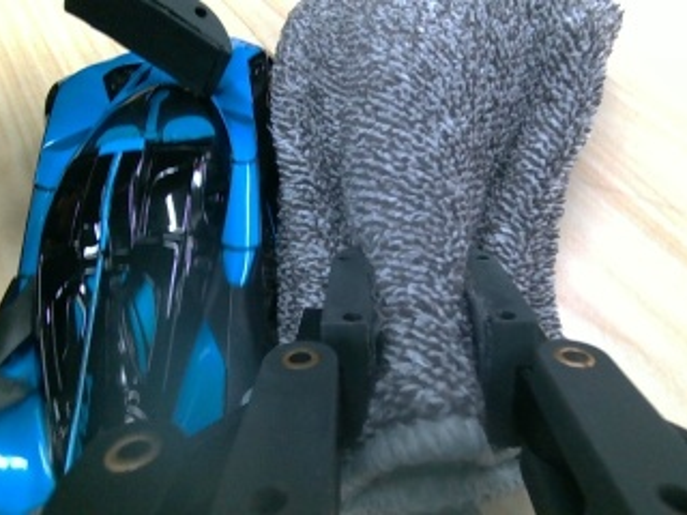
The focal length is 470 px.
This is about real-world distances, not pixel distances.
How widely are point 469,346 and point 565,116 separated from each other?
0.177 feet

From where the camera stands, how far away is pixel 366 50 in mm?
93

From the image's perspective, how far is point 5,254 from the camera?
0.151 meters

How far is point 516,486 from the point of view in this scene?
0.280 ft

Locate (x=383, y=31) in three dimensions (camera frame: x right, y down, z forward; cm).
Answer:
(0.8, -4.5, 9.2)

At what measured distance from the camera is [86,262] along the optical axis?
10.4cm

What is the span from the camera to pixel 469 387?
0.067 meters

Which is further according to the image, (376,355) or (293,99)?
(293,99)

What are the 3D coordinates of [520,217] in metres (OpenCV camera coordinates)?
(0.035, -0.008, 0.089)

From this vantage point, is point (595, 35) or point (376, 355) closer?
point (376, 355)

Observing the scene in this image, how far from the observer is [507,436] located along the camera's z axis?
0.228ft

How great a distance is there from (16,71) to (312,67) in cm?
14.9

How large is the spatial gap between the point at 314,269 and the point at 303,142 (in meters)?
0.028

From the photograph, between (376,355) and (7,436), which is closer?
(376,355)

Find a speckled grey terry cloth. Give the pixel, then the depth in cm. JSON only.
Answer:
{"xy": [432, 162], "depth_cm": 8.2}

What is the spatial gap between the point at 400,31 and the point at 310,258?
48 mm

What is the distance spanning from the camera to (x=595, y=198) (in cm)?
12.7

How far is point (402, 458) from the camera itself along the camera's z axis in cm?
6.5
